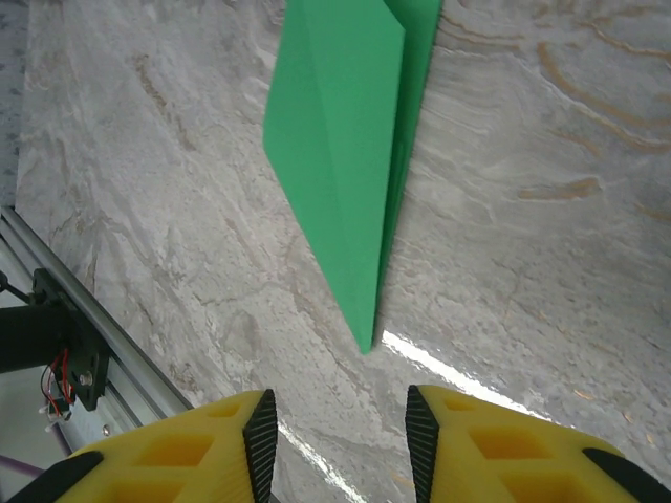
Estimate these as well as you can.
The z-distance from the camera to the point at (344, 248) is 19 centimetres.
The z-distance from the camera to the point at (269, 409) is 9 centimetres.
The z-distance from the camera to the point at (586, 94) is 13 centimetres.
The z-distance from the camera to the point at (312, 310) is 21 centimetres.
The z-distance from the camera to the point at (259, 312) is 23 centimetres.
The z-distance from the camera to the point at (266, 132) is 22 centimetres.
